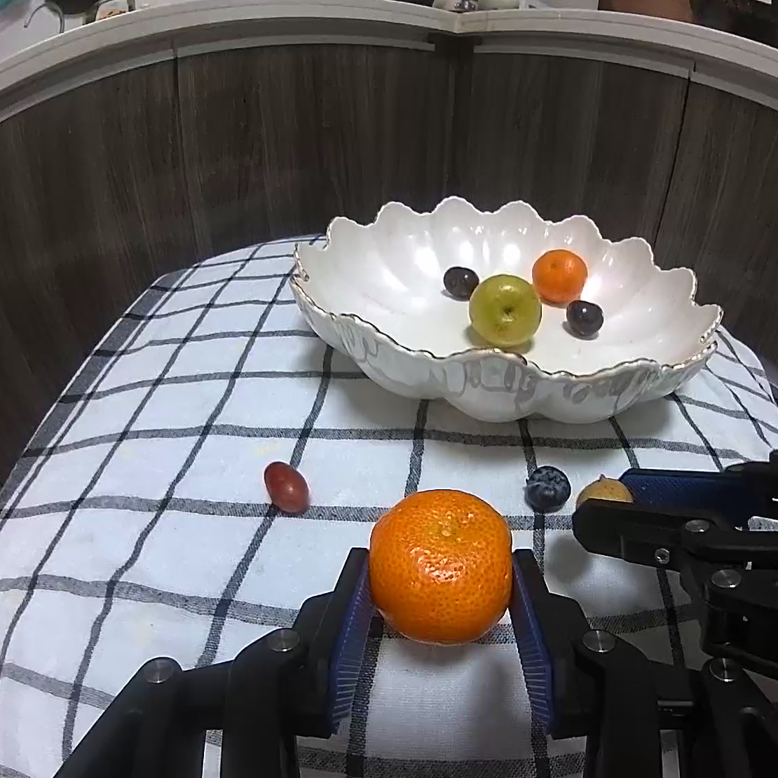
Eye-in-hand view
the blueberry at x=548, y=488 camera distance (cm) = 19.3
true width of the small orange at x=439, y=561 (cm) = 3.8
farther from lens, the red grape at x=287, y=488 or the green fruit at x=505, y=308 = green fruit
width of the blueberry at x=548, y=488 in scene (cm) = 2.1
